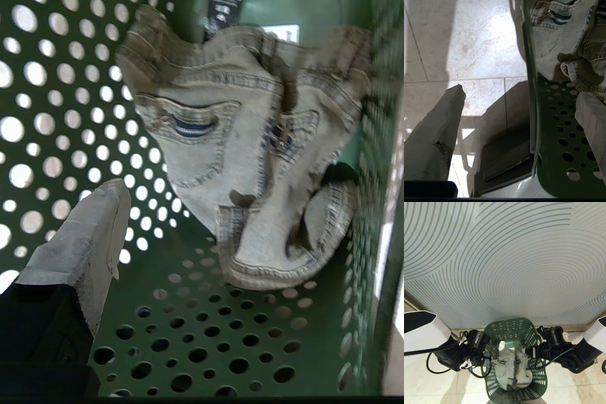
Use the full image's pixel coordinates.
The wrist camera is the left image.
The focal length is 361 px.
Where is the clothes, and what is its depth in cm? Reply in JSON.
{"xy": [255, 168], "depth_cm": 41.1}
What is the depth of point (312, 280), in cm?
38.0
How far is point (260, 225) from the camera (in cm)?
32.8
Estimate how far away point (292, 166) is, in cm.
32.4
